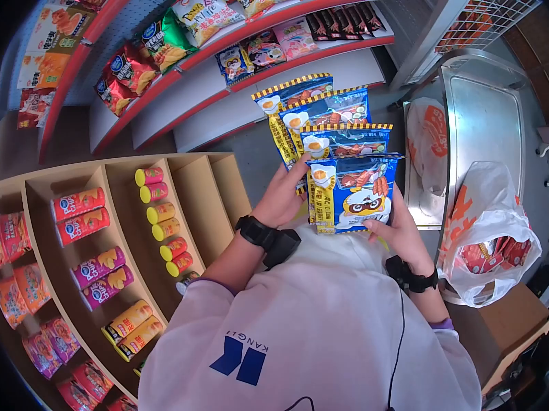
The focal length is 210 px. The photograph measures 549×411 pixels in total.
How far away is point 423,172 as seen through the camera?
0.821 metres

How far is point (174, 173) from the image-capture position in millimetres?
1055

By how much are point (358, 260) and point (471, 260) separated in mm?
502

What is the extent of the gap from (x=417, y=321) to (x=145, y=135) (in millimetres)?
1200

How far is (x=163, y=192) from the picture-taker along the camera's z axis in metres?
0.783

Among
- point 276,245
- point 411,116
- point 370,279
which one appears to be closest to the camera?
point 370,279

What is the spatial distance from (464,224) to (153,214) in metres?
1.033

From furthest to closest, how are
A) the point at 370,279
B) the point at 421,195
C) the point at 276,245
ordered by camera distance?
the point at 421,195
the point at 276,245
the point at 370,279

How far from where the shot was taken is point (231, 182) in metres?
1.267

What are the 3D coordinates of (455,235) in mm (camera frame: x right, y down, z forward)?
(481, 85, 404)

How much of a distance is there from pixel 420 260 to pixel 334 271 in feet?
0.468

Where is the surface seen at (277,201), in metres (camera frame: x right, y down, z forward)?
(0.004, -0.006, 0.307)

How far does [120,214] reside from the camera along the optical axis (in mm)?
1025

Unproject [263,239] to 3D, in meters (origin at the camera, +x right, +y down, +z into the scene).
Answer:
(-0.018, 0.054, 0.337)

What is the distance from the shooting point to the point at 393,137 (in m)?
1.052

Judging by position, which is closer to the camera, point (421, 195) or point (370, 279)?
point (370, 279)

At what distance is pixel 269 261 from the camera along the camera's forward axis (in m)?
0.338

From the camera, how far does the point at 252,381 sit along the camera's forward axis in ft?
0.465

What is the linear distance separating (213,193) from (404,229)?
0.986m

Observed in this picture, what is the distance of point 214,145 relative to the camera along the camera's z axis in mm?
1322

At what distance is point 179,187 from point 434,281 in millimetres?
1164

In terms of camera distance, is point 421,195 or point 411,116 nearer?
point 411,116
